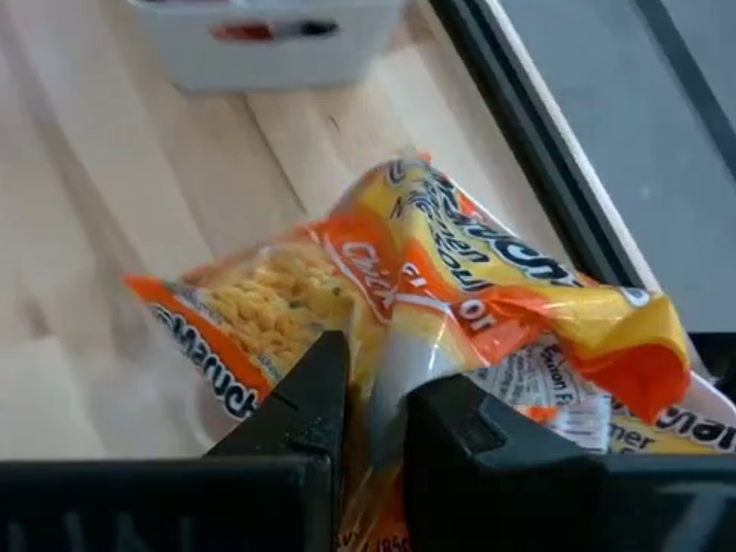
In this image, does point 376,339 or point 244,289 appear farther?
point 244,289

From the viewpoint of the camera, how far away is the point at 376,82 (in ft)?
0.995

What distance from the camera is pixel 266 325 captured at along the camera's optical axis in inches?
4.85

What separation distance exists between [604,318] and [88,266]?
0.791 feet

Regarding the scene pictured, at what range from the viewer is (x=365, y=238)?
0.413ft

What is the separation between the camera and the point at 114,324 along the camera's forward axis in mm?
248

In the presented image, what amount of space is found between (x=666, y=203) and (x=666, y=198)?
1.2 cm

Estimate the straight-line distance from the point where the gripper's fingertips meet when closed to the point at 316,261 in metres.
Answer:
0.032

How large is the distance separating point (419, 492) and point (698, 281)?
1.358 meters

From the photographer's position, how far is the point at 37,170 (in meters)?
0.255

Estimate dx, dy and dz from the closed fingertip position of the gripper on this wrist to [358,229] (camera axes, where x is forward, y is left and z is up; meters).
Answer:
(0.020, 0.004, 0.030)

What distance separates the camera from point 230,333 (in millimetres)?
124

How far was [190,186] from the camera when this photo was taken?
27.0 centimetres

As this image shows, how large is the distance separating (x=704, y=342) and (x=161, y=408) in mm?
305

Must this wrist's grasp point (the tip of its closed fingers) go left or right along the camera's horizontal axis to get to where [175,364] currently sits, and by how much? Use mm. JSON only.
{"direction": "left", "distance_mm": 101}

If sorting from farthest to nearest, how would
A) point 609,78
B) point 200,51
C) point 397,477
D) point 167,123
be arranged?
point 609,78 → point 167,123 → point 200,51 → point 397,477

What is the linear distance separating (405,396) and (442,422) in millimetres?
14

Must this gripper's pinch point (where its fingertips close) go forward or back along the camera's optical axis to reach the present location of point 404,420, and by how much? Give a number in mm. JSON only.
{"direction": "back", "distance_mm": 26}

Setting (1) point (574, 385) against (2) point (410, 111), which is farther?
(2) point (410, 111)

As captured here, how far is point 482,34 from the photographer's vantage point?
0.315 m

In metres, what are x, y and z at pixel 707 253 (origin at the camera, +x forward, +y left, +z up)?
(1.235, -0.793, 0.052)

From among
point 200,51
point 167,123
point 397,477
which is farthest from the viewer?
point 167,123

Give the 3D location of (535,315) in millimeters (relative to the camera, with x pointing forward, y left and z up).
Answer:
(108, -35, -8)

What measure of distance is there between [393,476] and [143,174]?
237 millimetres

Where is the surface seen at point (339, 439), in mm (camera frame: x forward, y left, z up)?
(65, 4, -21)

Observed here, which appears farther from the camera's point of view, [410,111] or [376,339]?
[410,111]

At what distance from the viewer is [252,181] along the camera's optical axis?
27.7cm
